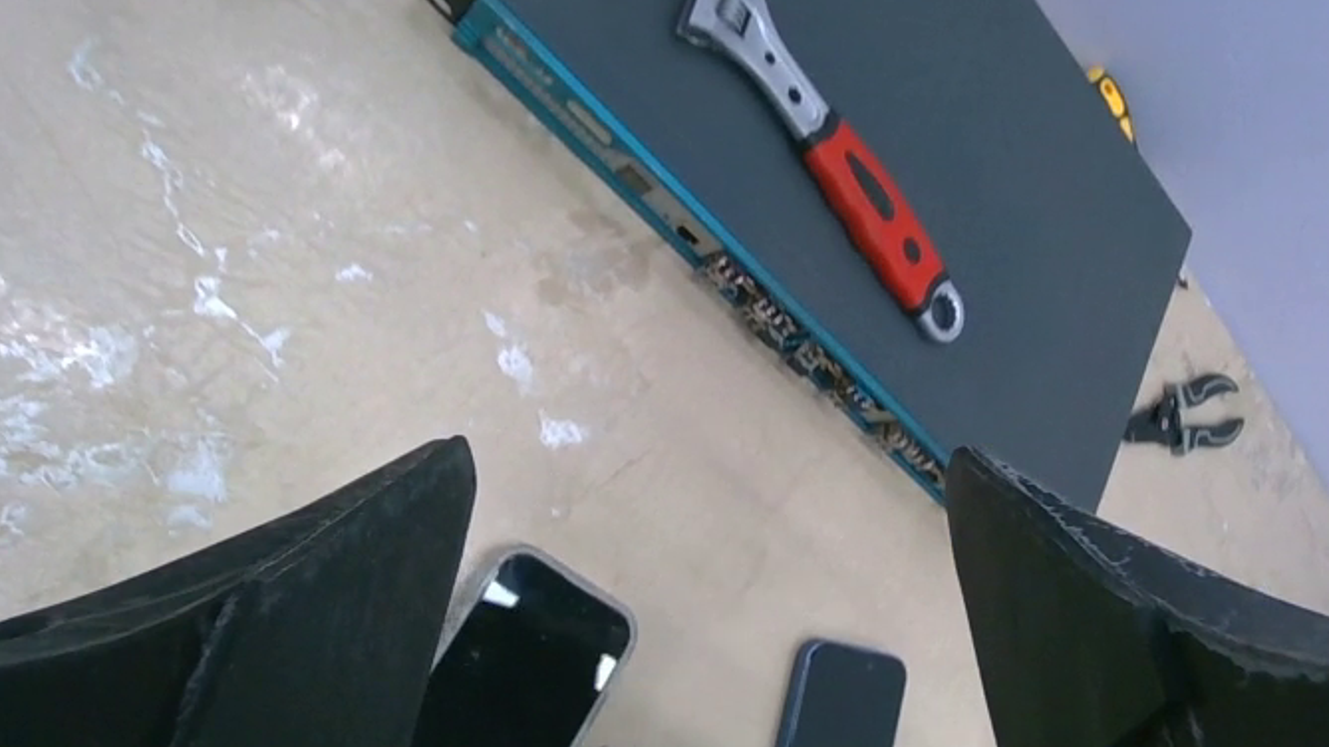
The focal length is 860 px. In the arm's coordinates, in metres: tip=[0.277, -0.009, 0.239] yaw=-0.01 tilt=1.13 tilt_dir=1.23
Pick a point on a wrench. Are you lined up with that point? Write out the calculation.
Wrench: at (724, 26)
Where the gripper would land if lowered vertically: (389, 471)
Gap right in the image ≈ 0.109 m
Gap up in the image ≈ 0.196 m
Image right, in the arm's axes = (cos(yaw), sin(yaw)) = (cos(-0.01), sin(-0.01)) = (1.000, -0.010)
Image up, in the arm's axes = (-sin(yaw), cos(yaw)) = (0.010, 1.000)
Move = gap right · image right + gap up · image up = 0.109 · (1.000, -0.010) + 0.196 · (0.010, 1.000) = (0.111, 0.195) m
Goal = tip + move = (0.277, -0.009) + (0.111, 0.195) = (0.388, 0.186) m
Length of the move = √(0.111² + 0.195²) = 0.224 m
Lined up (within 0.02 m)? 0.224 ≥ 0.02, so no
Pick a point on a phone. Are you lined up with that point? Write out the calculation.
Phone: at (835, 742)
Where the gripper would land if lowered vertically: (389, 471)
Gap right in the image ≈ 0.222 m
Gap up in the image ≈ -0.131 m
Image right, in the arm's axes = (cos(yaw), sin(yaw)) = (cos(-0.01), sin(-0.01)) = (1.000, -0.010)
Image up, in the arm's axes = (-sin(yaw), cos(yaw)) = (0.010, 1.000)
Move = gap right · image right + gap up · image up = 0.222 · (1.000, -0.010) + (-0.131) · (0.010, 1.000) = (0.221, -0.133) m
Goal = tip + move = (0.277, -0.009) + (0.221, -0.133) = (0.498, -0.142) m
Length of the move = √(0.221² + (-0.133)²) = 0.258 m
Lined up (within 0.02 m)? 0.258 ≥ 0.02, so no
